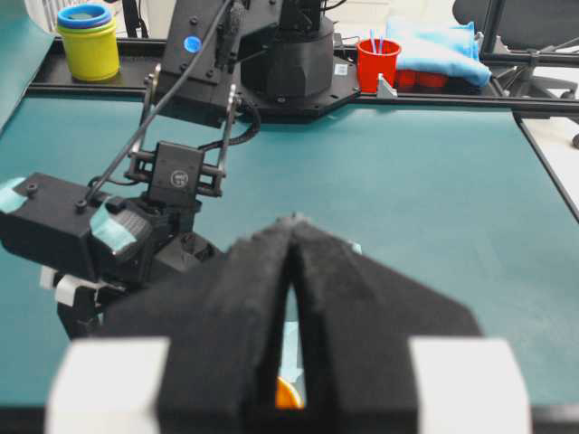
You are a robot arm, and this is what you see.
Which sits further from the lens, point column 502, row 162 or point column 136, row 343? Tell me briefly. Looks like point column 502, row 162.
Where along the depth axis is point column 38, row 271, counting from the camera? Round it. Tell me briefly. Estimated at 0.51 m.
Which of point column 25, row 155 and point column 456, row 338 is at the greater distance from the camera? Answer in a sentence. Point column 25, row 155 is deeper.
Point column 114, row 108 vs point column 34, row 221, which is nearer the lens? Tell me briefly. Point column 34, row 221.
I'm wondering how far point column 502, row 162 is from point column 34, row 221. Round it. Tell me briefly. About 0.56 m apart.
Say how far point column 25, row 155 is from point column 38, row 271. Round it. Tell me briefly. Approximately 0.20 m.
